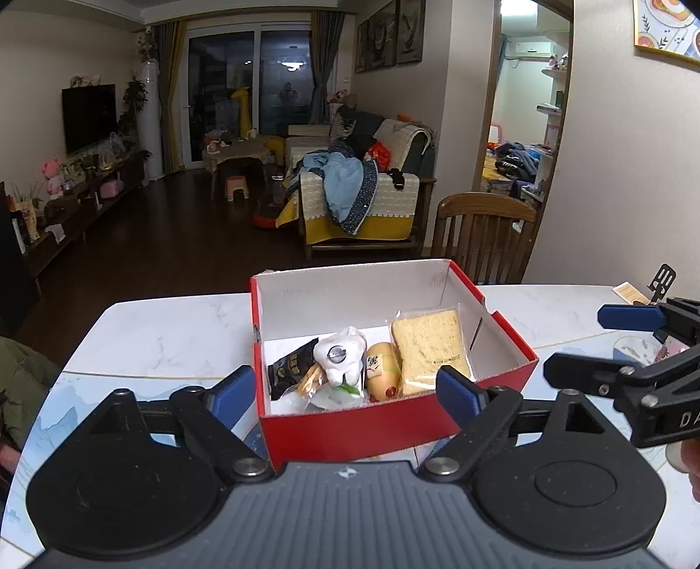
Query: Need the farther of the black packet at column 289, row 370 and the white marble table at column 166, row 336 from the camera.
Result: Of the black packet at column 289, row 370 and the white marble table at column 166, row 336, the more remote from the camera is the white marble table.
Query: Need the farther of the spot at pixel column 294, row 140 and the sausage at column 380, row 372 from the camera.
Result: Of the spot at pixel column 294, row 140 and the sausage at column 380, row 372, the more remote from the camera is the spot at pixel column 294, row 140.
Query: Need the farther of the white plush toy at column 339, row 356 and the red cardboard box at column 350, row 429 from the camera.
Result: Of the white plush toy at column 339, row 356 and the red cardboard box at column 350, row 429, the more remote from the camera is the white plush toy.
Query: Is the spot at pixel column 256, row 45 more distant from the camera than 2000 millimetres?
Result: Yes.
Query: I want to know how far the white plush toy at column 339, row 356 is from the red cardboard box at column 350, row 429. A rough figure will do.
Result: The white plush toy at column 339, row 356 and the red cardboard box at column 350, row 429 are 8 centimetres apart.
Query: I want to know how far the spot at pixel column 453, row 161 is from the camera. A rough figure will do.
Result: The z-distance from the camera to the spot at pixel column 453, row 161 is 194 centimetres.
